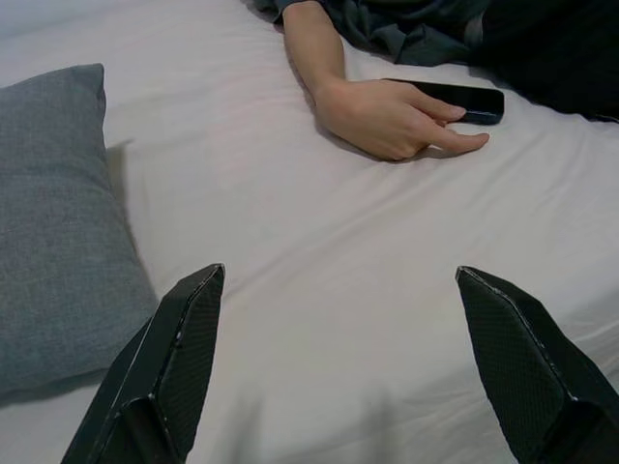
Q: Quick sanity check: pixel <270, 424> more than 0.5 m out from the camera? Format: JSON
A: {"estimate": false}
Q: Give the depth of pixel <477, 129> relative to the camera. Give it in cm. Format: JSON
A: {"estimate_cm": 42.6}
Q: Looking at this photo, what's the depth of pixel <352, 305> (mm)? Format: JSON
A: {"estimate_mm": 303}
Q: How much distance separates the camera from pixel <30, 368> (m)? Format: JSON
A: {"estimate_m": 0.236}
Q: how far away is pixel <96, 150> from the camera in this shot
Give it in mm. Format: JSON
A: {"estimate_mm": 333}
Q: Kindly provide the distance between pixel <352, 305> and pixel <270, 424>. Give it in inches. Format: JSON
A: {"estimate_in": 4.0}
